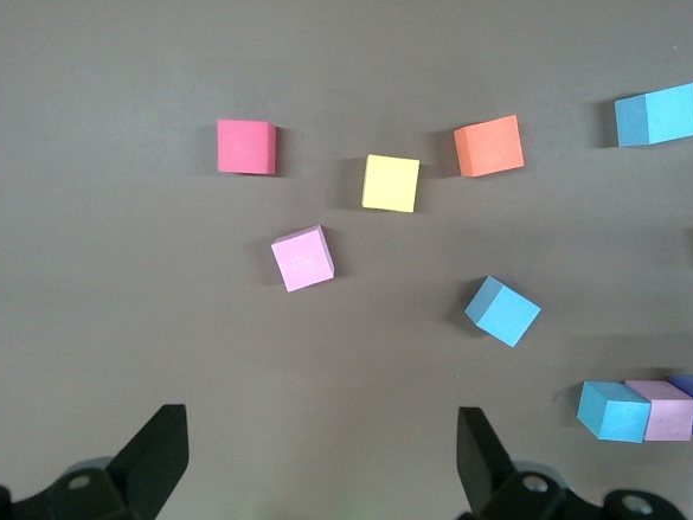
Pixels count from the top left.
How far is pixel x=652, y=149 from me, looking through this camera? (in millimetres) Reply in plain English. -> The distance from the camera to pixel x=652, y=149 is 602 mm.
What's the depth of pixel x=132, y=400 in this frame? (in millimetres) Reply in plain English. -> Pixel x=132, y=400 sits 662 mm from the camera.
Is pixel x=241, y=383 or pixel x=480, y=443 the nearer one? Reply in plain English. -> From the camera's viewpoint, the closer of pixel x=241, y=383 and pixel x=480, y=443 is pixel x=480, y=443.
At what distance from the camera does pixel x=77, y=271 appear? (in millimetres) Reply in plain English. -> The camera depth at pixel x=77, y=271 is 625 mm.
So how far away from us is pixel x=477, y=108 in this picture? (in millimetres) Reply in plain English. -> The range from the camera to pixel x=477, y=108 is 590 mm.
quick q: pixel x=659, y=245 under 1000 mm from the cam? Yes or no? -> yes
Roughly how far is pixel x=241, y=383 from pixel x=77, y=271 in the actual scene? (in millimetres) Reply in plain English. -> The real-world distance between pixel x=241, y=383 and pixel x=77, y=271 is approximately 271 mm.
distance from pixel x=477, y=108 to pixel x=652, y=149? (in millimetres) Reply in plain English. -> Between pixel x=477, y=108 and pixel x=652, y=149, the distance is 242 mm.
